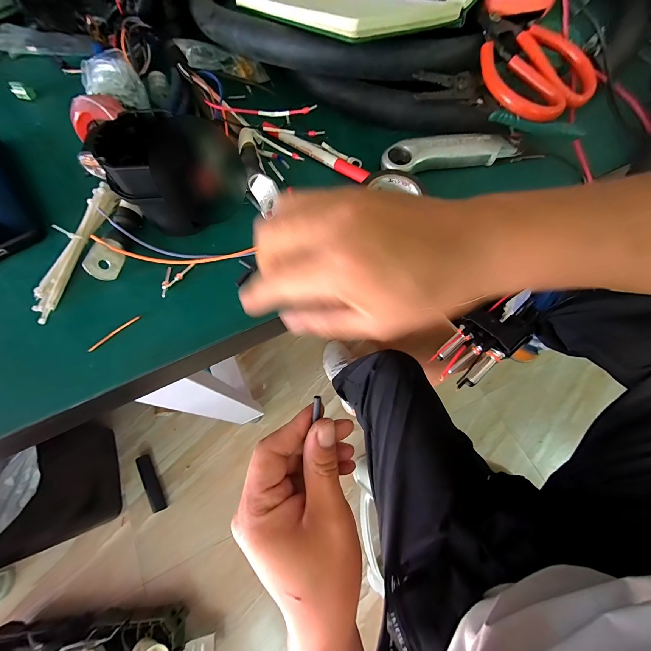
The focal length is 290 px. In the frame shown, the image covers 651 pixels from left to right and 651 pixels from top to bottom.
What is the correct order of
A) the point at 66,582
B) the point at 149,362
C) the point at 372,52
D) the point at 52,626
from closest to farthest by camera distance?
the point at 149,362 → the point at 372,52 → the point at 52,626 → the point at 66,582

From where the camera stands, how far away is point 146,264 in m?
0.26

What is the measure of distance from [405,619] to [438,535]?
9.5 cm

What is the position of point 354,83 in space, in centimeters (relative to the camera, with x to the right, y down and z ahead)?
(3.1, -25.6, 31.1)

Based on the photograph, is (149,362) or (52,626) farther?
(52,626)

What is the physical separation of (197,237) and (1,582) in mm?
1287

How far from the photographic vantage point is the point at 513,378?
1030mm

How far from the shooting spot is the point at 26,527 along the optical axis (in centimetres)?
68.8

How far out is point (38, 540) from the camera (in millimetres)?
709

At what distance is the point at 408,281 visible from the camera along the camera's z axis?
0.416 feet

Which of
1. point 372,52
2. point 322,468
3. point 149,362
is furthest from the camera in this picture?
point 372,52

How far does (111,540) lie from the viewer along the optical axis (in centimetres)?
86.9

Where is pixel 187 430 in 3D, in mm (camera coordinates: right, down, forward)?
(-462, 353, 982)

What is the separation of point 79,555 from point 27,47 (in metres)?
1.25

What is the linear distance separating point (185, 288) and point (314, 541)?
210 mm

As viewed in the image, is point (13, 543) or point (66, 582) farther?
point (66, 582)

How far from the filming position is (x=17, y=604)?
2.707ft

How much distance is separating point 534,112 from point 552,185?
76 millimetres

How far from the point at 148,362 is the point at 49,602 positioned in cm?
118.8

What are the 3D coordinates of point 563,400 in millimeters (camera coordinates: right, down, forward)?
(819, 259, 1006)

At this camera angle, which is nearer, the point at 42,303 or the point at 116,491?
the point at 42,303

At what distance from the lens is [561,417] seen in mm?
1010

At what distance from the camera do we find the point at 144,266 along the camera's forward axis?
258 millimetres
